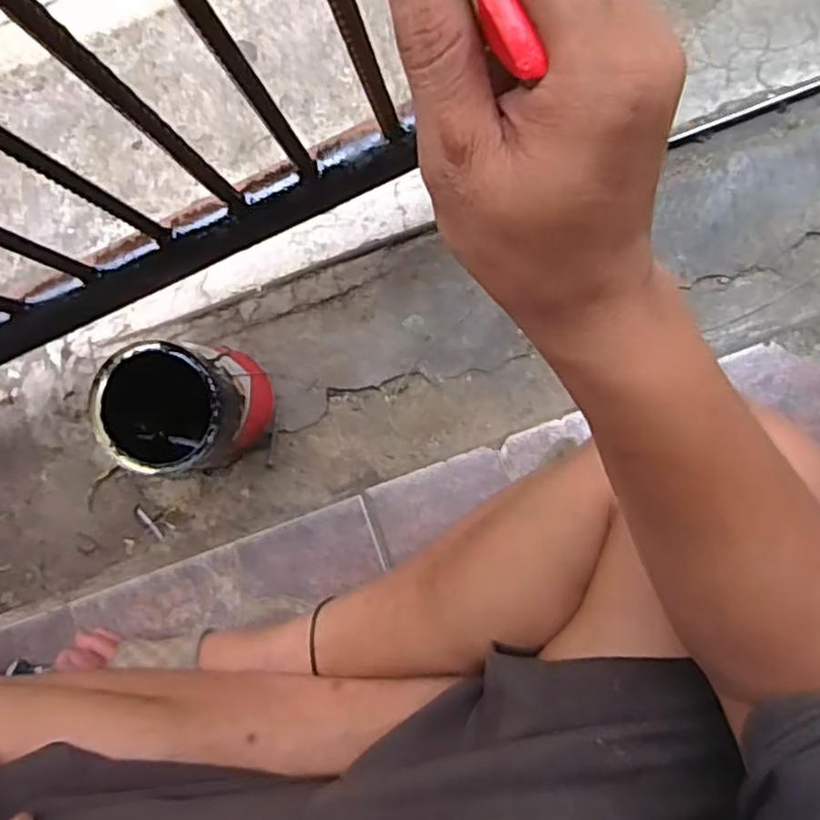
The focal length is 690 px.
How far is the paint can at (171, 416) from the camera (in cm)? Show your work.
Endpoints: (88, 408), (274, 408)
True size ≈ 15.2 cm
Size in pixels = 274 − 88 = 186 px
Distance from the camera = focal length × true size ÷ size in pixels = 690 × 15.2 ÷ 186 = 56.4 cm
